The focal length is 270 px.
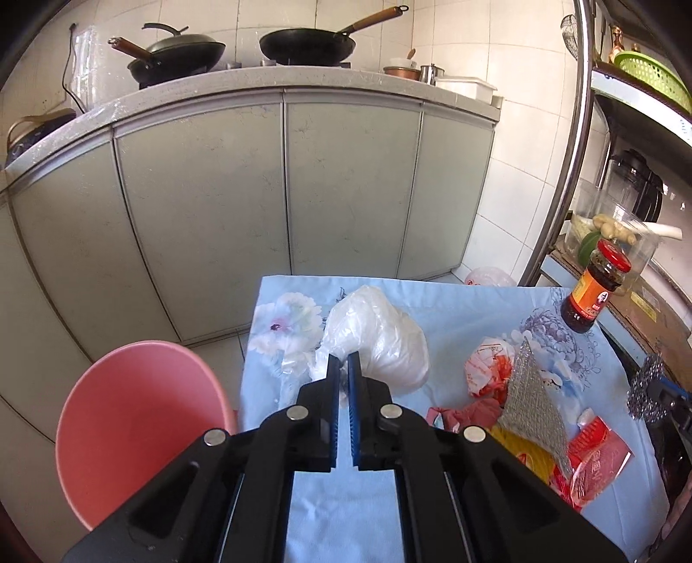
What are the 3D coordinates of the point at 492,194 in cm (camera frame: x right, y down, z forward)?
(58.3, -39.1, 88.2)

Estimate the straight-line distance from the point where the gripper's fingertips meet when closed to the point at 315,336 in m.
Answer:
0.139

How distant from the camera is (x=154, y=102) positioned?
12.89 inches

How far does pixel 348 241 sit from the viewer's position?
0.799m

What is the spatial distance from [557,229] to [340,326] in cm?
49.7

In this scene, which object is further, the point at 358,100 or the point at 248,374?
the point at 358,100

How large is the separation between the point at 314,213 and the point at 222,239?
0.829 ft

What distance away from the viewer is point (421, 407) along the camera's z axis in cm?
21.6

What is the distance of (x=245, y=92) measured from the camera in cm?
41.9

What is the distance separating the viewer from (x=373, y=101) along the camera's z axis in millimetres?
548

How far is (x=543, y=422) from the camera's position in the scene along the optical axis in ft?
0.452

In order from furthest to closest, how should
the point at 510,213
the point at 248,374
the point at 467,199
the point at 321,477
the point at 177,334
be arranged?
the point at 467,199, the point at 510,213, the point at 177,334, the point at 248,374, the point at 321,477

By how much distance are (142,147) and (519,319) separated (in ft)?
2.479

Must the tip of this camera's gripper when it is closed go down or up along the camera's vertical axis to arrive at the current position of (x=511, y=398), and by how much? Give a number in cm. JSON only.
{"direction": "down", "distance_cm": 4.2}

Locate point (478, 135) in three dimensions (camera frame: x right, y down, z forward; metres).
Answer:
(0.477, -0.563, 0.737)

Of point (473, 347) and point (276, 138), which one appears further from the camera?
point (276, 138)

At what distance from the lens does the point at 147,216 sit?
48.1cm

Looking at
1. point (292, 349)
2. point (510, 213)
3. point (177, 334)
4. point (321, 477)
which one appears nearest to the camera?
point (321, 477)

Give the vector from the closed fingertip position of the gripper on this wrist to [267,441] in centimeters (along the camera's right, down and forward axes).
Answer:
(-2.1, 0.7, -6.6)

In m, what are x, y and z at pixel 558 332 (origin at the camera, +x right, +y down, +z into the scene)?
(0.307, 0.055, 0.290)

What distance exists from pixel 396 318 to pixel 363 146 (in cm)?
63.2

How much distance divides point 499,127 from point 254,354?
1068mm

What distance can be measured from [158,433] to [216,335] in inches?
21.09

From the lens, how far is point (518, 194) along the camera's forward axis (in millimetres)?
775

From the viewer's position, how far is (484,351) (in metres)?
0.222

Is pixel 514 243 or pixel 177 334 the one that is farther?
pixel 514 243

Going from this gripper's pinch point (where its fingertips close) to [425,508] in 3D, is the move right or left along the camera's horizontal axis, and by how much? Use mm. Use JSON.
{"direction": "right", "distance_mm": 18}
